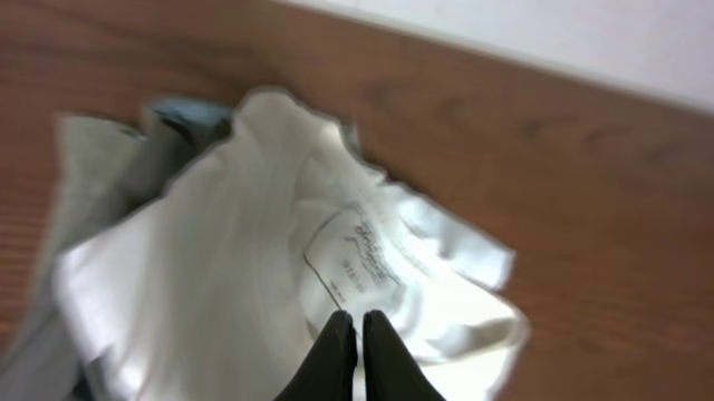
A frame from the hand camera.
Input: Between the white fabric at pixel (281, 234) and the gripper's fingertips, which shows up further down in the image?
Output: the gripper's fingertips
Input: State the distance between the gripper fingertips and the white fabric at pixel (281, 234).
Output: 0.114 metres
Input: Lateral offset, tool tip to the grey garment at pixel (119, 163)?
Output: 0.166 metres to the left
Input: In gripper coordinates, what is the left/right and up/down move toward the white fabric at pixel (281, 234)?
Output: 0.042 metres to the left, 0.033 metres down
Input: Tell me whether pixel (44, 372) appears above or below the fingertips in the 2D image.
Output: below
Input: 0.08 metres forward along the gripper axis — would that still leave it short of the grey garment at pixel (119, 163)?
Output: yep
